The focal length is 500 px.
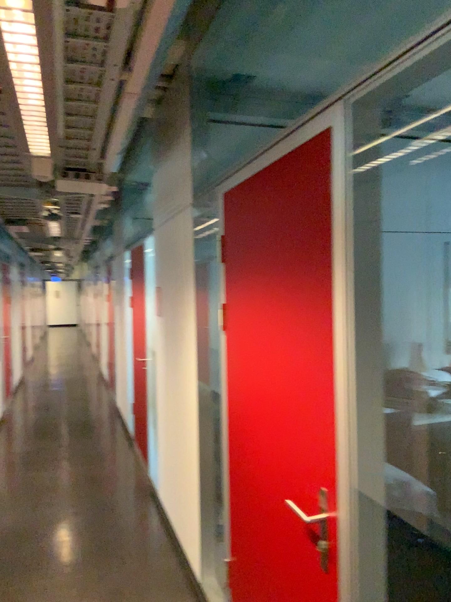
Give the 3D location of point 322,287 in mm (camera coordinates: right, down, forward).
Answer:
(259, -20, 1333)

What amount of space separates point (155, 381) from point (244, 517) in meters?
1.46

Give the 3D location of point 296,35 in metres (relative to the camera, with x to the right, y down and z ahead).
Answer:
(0.41, -1.47, 2.84)

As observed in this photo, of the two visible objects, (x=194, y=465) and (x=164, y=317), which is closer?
(x=194, y=465)

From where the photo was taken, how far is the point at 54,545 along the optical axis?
3.26 meters

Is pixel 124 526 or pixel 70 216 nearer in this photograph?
pixel 124 526

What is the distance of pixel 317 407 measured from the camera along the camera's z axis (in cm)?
136

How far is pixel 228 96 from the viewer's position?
9.16ft

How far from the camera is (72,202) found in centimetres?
343

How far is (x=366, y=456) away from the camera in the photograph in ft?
4.26

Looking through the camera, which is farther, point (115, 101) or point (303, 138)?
point (115, 101)

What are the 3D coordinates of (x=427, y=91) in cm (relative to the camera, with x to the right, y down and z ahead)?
(136, -135, 335)

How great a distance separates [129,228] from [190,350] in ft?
6.29

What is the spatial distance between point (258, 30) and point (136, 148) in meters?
1.75

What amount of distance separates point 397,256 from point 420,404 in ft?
4.37

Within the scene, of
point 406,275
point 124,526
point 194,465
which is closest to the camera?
point 194,465

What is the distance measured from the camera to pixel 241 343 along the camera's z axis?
75.9 inches

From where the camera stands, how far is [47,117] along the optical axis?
167cm

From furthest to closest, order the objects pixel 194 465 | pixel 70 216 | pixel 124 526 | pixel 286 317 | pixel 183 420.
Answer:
pixel 70 216 > pixel 124 526 > pixel 183 420 > pixel 194 465 > pixel 286 317

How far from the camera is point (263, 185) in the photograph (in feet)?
5.56

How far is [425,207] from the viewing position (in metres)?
4.55

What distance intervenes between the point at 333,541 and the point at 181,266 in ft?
5.99

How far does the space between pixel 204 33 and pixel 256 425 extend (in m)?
2.04
